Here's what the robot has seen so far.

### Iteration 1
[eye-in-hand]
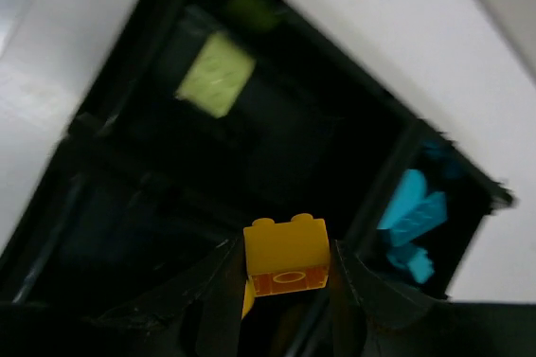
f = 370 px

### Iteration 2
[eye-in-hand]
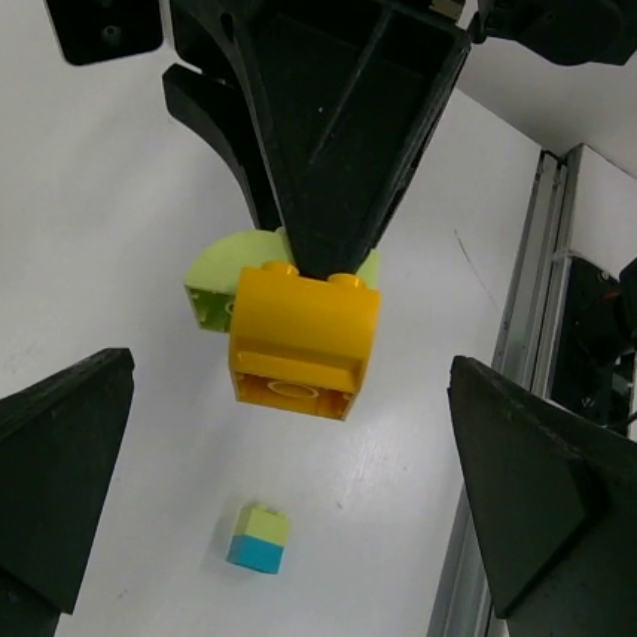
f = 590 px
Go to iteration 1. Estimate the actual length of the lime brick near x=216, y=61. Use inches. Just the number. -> 1.9
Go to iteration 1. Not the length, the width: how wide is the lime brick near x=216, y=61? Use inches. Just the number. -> 1.4
